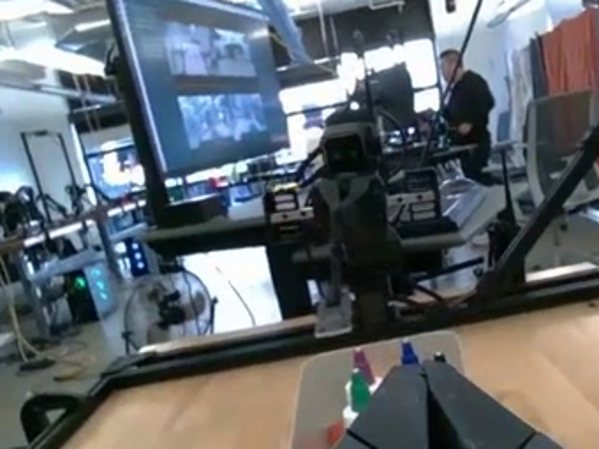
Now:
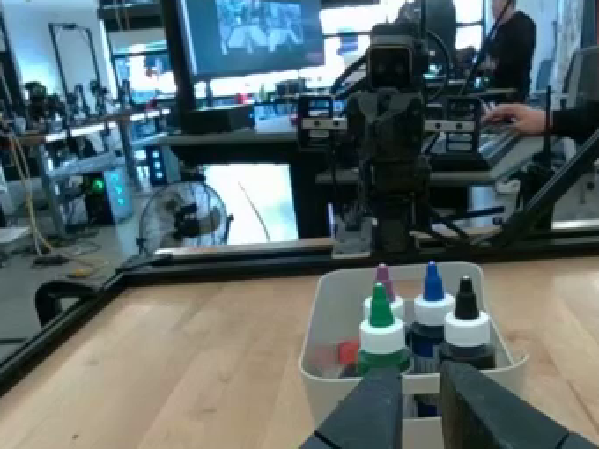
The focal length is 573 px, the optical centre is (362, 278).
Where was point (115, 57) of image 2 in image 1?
[88, 156]
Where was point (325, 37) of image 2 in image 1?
[288, 116]
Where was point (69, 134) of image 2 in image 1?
[47, 236]
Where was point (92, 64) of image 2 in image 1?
[66, 165]
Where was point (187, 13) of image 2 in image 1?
[152, 117]
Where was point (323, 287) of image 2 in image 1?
[305, 375]
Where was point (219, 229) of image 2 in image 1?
[204, 313]
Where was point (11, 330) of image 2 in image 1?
[0, 441]
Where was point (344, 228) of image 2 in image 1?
[324, 304]
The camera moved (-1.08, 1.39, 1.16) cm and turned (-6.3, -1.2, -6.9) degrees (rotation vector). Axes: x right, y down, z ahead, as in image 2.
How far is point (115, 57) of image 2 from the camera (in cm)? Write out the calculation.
In image 1: (88, 156)
Lens distortion: small
Corrected for the turn = (88, 156) rotated by (6.3, 1.2, 6.9) degrees = (115, 57)
Shift in x = 115 - 115 = 0 px, too small to triangulate
Depth ≈ 459.0 cm
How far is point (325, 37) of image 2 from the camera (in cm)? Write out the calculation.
In image 1: (288, 116)
Lens distortion: small
Corrected for the turn = (288, 116) rotated by (6.3, 1.2, 6.9) degrees = (322, 39)
Shift in x = 322 - 325 = -3 px, too small to triangulate
Depth ≈ 165.8 cm
